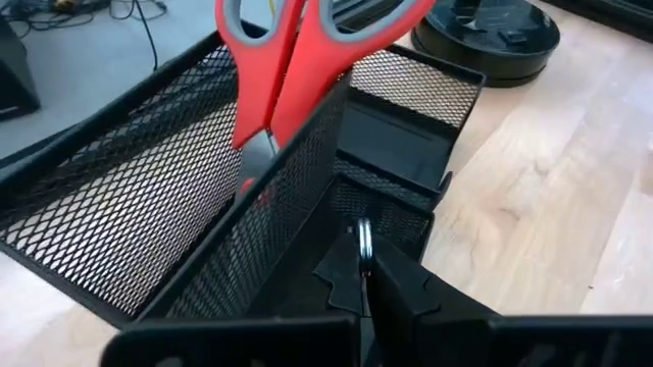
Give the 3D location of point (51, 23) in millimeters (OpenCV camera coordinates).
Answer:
(-1472, -866, 1737)

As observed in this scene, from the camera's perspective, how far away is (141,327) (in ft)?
0.114

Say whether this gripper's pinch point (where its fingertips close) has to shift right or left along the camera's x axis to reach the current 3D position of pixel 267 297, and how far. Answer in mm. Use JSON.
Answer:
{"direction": "left", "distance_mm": 38}

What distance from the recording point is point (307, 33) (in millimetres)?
109

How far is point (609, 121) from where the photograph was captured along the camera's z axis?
0.870 feet

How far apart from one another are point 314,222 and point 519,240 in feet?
0.409

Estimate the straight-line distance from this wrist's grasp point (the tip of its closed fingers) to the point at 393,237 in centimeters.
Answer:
6.1

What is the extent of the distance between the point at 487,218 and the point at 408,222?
72 millimetres

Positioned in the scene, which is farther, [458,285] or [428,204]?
[458,285]

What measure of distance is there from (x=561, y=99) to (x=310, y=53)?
0.874 feet

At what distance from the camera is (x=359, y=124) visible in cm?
24.0

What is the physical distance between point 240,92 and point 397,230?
0.098 meters

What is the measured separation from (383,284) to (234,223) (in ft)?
0.132

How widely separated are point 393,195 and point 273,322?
0.131m

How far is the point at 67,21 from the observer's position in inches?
69.23

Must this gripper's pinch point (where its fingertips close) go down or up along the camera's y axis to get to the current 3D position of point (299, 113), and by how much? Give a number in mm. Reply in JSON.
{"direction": "up", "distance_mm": 45}

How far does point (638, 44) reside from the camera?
13.38 inches

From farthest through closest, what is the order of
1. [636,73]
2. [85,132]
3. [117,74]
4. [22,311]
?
1. [117,74]
2. [636,73]
3. [22,311]
4. [85,132]

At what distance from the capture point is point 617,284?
0.599ft

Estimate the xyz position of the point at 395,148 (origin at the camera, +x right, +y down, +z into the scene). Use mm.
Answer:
(46, -27, 228)

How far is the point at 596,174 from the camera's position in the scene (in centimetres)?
23.0

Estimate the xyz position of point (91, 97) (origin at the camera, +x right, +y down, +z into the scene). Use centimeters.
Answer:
(-104.6, -39.5, 143.9)

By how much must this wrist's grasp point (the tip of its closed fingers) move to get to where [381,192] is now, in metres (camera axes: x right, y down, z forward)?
(0.015, -0.017, 0.051)

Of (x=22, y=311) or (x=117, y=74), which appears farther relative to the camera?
(x=117, y=74)

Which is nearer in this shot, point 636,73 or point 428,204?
point 428,204

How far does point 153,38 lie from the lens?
1724 millimetres

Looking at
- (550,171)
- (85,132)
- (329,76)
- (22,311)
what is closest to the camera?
(85,132)
